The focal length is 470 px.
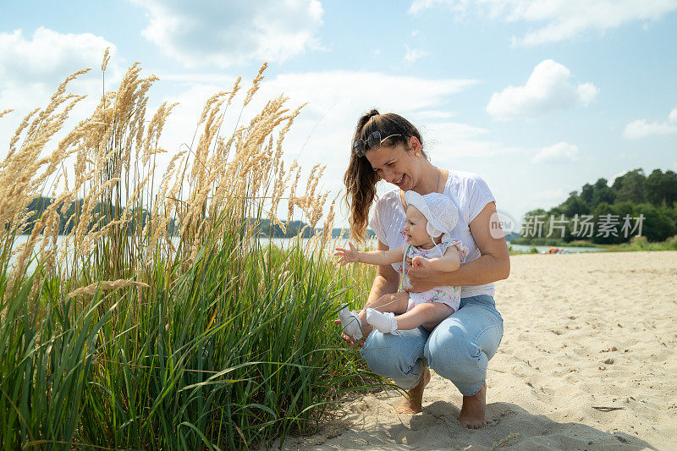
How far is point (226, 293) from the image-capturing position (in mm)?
1855

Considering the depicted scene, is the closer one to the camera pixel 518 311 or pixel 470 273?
pixel 470 273

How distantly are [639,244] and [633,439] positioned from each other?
2251 centimetres

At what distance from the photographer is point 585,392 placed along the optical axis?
2768 millimetres

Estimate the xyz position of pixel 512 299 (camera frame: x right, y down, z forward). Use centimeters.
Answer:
(256, 108, 691)

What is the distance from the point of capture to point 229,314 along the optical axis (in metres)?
1.85

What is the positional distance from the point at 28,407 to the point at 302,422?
1.11 meters

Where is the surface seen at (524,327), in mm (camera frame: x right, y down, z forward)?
(1878, 1035, 4754)

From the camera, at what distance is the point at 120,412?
1.51m

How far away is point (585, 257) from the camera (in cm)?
1688

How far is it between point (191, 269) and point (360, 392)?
1453mm

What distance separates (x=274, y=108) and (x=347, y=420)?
151cm

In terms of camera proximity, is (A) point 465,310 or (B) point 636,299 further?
(B) point 636,299

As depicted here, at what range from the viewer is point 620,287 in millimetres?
7750

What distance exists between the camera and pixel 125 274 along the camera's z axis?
5.85 ft

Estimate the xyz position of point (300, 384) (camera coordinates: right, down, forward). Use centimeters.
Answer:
(-16, 70, 205)

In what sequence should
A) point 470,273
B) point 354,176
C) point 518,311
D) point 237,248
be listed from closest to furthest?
point 237,248 → point 470,273 → point 354,176 → point 518,311

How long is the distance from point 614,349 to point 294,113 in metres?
3.30

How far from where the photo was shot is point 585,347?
3928 mm

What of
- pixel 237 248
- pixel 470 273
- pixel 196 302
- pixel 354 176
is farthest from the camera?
pixel 354 176

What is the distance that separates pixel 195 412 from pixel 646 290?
7.67m

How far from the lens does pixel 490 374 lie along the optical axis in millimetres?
3135

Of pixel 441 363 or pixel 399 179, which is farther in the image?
pixel 399 179
